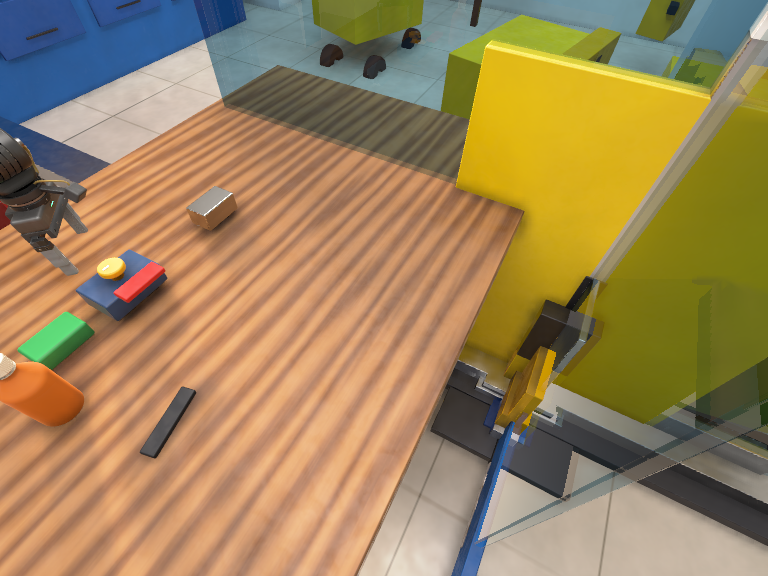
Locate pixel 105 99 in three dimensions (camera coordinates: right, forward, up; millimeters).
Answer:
(-2124, 2991, 1437)

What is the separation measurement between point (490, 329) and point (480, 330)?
0.148 ft

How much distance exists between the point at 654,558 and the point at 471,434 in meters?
0.68

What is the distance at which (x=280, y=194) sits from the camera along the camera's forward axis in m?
1.06

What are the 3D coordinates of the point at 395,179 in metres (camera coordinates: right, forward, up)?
(0.033, 1.116, 0.309)

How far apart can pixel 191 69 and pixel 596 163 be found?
3.62 m

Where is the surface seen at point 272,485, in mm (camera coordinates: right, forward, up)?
(-176, 619, -312)

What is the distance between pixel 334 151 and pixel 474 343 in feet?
2.99

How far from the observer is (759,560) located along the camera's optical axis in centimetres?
128.6

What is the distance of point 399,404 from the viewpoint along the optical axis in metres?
0.71

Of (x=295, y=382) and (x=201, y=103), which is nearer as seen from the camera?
(x=295, y=382)

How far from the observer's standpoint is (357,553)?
0.57m

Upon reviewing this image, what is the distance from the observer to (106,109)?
114.23 inches

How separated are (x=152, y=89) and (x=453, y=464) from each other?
3478 mm

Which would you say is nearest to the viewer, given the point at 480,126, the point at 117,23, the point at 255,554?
the point at 255,554

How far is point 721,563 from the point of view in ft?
4.19

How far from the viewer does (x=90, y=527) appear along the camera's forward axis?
1.893 feet

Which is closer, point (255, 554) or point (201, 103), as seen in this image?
point (255, 554)

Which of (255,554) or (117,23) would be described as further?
(117,23)

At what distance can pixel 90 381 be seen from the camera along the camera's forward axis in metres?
0.72

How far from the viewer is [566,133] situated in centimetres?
86.3

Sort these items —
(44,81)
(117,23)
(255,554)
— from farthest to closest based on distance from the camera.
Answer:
(117,23), (44,81), (255,554)

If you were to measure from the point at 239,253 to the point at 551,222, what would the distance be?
795 mm
